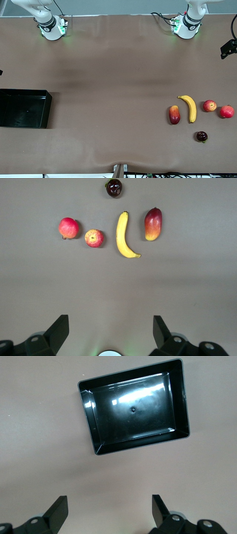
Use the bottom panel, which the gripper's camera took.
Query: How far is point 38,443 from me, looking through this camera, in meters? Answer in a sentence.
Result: Relative to the camera, point 38,443 sits at a depth of 0.585 m.
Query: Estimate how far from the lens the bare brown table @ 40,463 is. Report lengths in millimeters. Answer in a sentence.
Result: The bare brown table @ 40,463 appears at a camera distance of 605 mm.
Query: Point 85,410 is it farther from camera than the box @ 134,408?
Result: No.
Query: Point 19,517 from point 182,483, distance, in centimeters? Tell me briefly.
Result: Straight-line distance, point 19,517 to point 182,483: 76.5 cm.
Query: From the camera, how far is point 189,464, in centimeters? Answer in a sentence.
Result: Along the camera's viewing axis, point 189,464 is 59.1 cm out.
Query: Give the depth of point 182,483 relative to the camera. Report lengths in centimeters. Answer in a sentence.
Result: The z-distance from the camera to point 182,483 is 61.1 cm.
